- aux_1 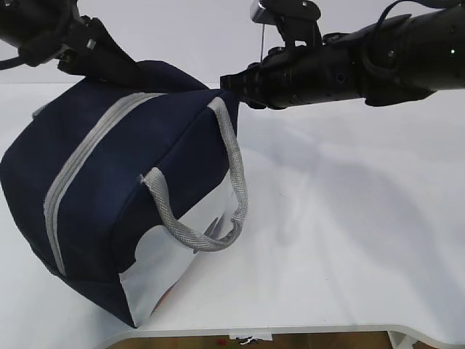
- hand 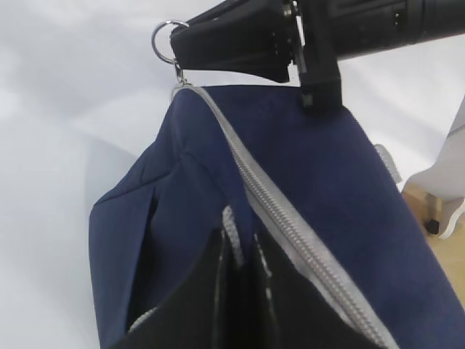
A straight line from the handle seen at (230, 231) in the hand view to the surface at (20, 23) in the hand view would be 40.2 cm long.
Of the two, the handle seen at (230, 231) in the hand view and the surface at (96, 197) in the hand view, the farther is the surface at (96, 197) in the hand view.
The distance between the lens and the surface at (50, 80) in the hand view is 37.3 cm.
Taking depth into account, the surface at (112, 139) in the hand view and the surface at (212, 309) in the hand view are 31.7 cm apart.
